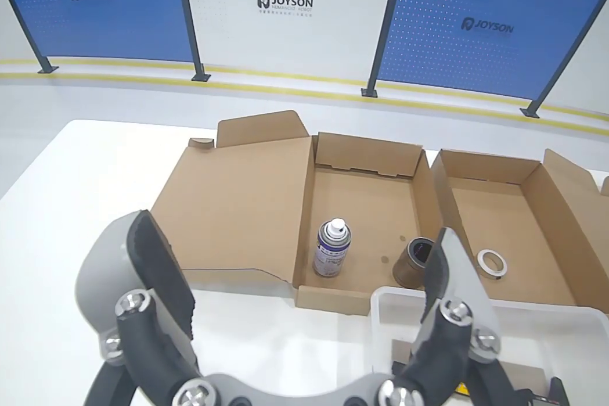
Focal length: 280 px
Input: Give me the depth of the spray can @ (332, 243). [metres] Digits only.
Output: 0.35
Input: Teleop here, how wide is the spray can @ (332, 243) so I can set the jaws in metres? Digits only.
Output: 0.04
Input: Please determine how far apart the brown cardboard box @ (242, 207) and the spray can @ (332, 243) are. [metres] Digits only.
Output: 0.17
